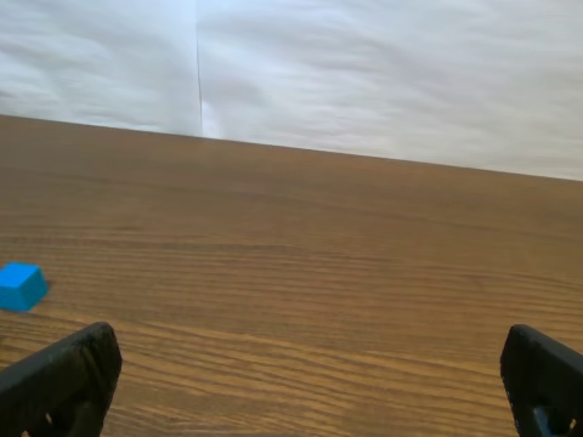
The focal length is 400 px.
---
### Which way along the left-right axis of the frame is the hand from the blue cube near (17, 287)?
Right

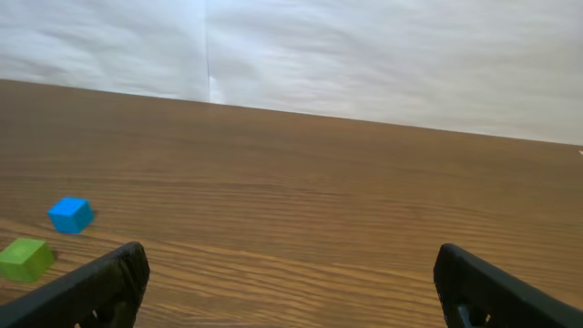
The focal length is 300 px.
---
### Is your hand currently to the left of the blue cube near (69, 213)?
No

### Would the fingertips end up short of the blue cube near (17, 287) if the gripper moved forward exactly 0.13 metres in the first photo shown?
Yes

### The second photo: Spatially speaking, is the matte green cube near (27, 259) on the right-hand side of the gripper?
No

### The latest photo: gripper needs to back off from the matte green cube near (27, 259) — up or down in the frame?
Up

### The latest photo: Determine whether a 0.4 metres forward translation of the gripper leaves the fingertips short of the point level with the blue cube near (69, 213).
No

